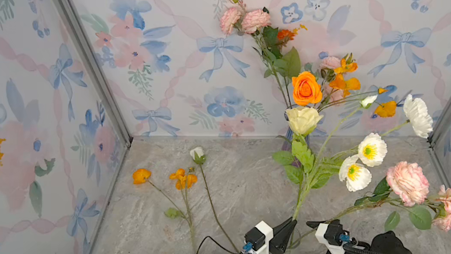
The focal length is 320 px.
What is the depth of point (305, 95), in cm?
74.1
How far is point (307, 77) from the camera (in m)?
0.721
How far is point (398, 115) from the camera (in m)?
1.202
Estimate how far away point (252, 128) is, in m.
1.239
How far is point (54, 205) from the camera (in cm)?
78.4
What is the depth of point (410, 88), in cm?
110.5
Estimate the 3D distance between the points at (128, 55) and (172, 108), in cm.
23.0
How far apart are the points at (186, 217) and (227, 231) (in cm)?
13.5
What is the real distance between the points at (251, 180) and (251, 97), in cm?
29.3
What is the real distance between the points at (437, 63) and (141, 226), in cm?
106.9
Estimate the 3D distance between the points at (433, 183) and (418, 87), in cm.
33.3
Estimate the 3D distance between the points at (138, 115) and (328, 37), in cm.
72.1
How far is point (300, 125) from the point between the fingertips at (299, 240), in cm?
26.2
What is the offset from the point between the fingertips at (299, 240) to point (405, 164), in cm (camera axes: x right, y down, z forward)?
16.0, -16.9, -18.2
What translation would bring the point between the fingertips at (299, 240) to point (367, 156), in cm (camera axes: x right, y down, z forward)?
7.5, -18.0, -24.5
